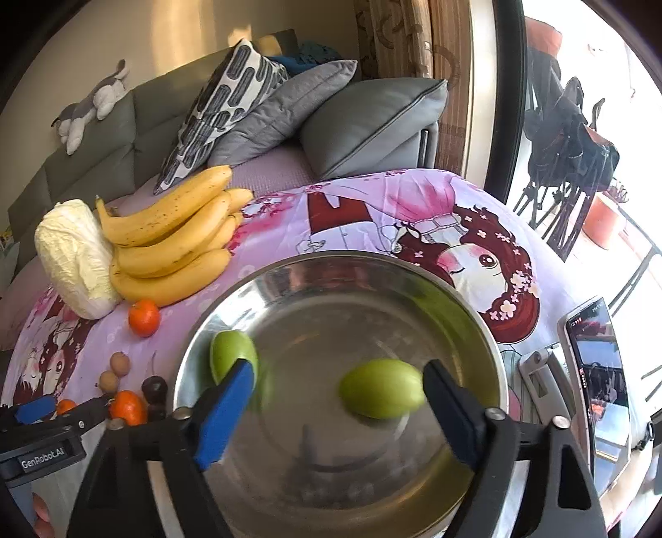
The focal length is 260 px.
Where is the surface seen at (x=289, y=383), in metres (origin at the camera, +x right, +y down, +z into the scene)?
(-0.035, 0.069, 0.183)

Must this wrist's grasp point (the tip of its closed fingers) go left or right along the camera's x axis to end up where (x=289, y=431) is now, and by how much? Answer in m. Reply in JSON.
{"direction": "left", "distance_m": 0.033}

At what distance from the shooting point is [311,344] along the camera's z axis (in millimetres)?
204

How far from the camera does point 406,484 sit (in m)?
0.12

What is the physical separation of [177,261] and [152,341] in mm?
91

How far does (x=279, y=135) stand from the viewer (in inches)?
18.87

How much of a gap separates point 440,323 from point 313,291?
0.11 metres

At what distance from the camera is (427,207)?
0.32 metres

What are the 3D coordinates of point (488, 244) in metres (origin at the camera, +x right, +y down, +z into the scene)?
(0.174, -0.054, 0.251)

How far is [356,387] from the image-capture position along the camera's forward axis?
0.524ft

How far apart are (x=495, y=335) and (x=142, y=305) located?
1.127ft

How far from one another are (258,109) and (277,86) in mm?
94

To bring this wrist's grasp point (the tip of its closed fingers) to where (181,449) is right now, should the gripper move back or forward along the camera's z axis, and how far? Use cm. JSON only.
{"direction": "back", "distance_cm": 7.8}

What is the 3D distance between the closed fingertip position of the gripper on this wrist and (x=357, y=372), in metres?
0.04

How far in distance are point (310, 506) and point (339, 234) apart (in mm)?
273

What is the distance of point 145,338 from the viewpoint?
0.725 ft

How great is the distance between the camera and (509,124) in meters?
0.52

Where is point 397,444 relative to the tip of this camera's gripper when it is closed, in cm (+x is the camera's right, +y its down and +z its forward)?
(4.0, 6.5, 1.4)

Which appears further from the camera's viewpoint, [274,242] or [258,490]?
[274,242]

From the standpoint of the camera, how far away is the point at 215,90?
0.34 m

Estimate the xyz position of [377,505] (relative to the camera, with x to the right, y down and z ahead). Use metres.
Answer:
(0.026, 0.134, 0.116)

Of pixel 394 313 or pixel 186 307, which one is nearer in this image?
pixel 394 313

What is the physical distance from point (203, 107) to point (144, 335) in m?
0.45

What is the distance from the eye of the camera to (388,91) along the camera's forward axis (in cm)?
35.1

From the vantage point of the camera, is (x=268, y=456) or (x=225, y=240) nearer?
(x=268, y=456)

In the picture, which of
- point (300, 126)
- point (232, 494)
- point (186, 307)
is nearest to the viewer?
point (232, 494)

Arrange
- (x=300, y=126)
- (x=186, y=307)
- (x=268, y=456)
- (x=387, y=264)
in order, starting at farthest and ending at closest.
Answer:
(x=300, y=126), (x=186, y=307), (x=387, y=264), (x=268, y=456)
